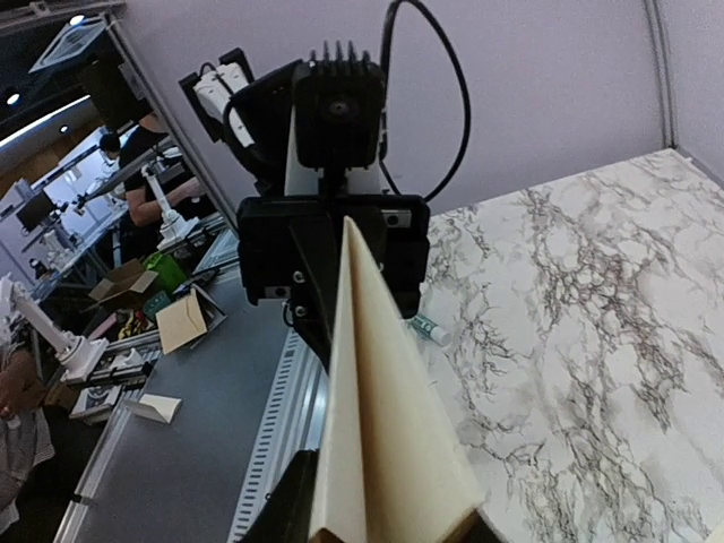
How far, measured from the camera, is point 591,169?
2.381ft

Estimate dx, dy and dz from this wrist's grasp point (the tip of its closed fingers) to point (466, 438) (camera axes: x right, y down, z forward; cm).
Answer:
(12.5, 13.6, 30.1)

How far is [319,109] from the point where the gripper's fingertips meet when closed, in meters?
0.129

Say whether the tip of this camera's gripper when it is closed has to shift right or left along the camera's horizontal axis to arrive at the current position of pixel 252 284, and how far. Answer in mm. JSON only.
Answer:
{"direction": "left", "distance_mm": 56}

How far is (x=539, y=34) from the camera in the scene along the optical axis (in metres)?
0.584

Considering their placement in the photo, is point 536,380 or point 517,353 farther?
point 517,353

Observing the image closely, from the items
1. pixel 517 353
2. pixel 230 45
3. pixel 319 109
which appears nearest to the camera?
pixel 319 109

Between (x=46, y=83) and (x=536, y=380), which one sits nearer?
(x=536, y=380)

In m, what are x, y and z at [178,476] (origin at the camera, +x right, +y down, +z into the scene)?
(-0.274, 0.325, 0.512)

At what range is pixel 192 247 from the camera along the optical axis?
1402mm

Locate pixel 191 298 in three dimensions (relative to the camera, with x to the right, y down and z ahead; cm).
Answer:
(-40.7, 7.3, 93.0)

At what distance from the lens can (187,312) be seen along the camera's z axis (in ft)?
2.916

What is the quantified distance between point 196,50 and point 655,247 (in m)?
0.896

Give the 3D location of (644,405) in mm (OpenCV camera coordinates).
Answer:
(308, 144, 315)

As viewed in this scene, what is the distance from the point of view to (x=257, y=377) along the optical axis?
630 mm

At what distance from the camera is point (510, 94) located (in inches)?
26.13

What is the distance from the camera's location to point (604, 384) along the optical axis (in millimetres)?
360

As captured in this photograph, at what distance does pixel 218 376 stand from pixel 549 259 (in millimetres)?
601

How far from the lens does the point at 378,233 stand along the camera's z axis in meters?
0.178

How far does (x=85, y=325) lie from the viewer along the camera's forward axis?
293.1 cm

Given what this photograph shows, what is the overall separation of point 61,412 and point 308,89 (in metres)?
1.157

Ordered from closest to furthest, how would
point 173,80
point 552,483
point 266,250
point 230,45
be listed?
1. point 266,250
2. point 552,483
3. point 230,45
4. point 173,80

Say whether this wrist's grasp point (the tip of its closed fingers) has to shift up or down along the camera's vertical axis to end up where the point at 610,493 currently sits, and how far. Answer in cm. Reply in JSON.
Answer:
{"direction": "down", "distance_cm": 16.0}

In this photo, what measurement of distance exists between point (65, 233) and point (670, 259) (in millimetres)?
3741

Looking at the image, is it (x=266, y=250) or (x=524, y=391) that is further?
(x=524, y=391)

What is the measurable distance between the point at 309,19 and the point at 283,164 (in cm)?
54.6

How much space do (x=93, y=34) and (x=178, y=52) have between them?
414.1 cm
